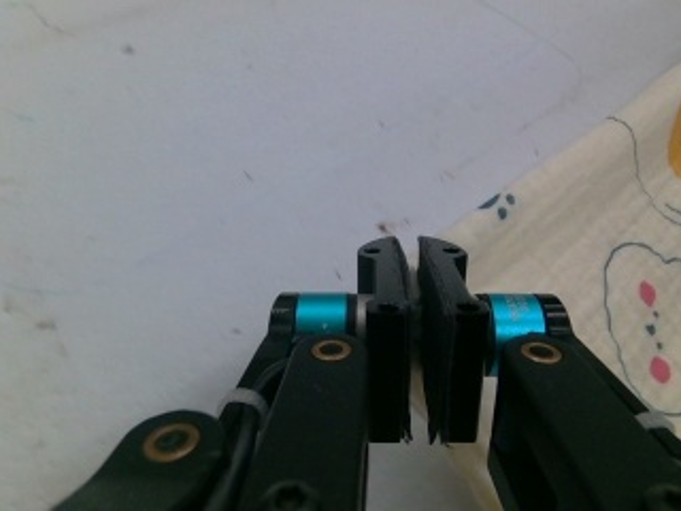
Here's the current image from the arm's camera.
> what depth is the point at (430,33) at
Approximately 10.1 inches.
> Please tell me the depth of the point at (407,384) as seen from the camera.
That's 3.3 inches.
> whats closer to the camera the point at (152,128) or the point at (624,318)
The point at (624,318) is nearer the lens.
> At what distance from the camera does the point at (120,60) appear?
About 8.7 inches from the camera.
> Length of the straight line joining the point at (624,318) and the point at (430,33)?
Approximately 7.2 inches.
